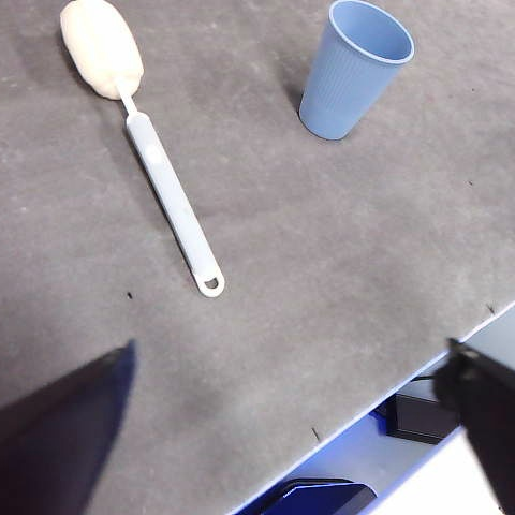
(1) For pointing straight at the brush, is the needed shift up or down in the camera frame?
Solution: Up
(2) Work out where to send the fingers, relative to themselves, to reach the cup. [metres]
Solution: Right by 0.054 metres / up by 0.076 metres / forward by 0.338 metres
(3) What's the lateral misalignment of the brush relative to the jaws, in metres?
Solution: Left by 0.111 metres
